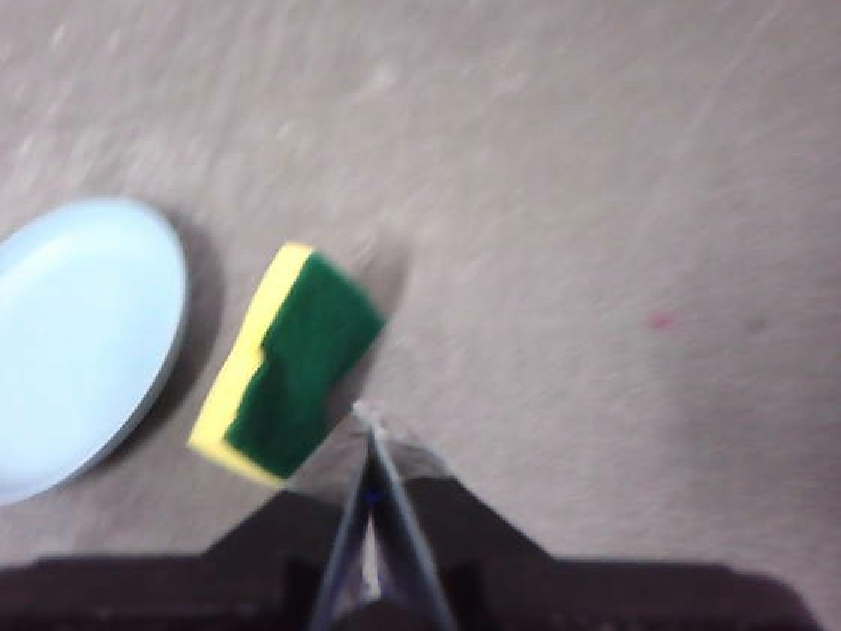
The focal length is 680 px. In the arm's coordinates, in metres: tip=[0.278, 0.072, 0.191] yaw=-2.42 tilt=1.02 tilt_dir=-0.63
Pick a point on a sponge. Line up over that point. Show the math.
Sponge: pixel (289, 365)
Spot straight below the gripper: (513, 602)
Gap right in the image: about -0.083 m
Gap up in the image: about 0.095 m
Image right, in the arm's axes = (cos(yaw), sin(yaw)) = (cos(-2.42), sin(-2.42)) = (-0.751, -0.661)
Image up, in the arm's axes = (-sin(yaw), cos(yaw)) = (0.661, -0.751)
Move = gap right * image right + gap up * image up = -0.083 * (-0.751, -0.661) + 0.095 * (0.661, -0.751) = (0.125, -0.016) m
New position = tip + move = (0.278, 0.072) + (0.125, -0.016) = (0.403, 0.056) m
Distance to move = sqrt(0.125^2 + (-0.016)^2) = 0.126 m
Already lined up (within 0.02 m)? 0.126 >= 0.02, so no
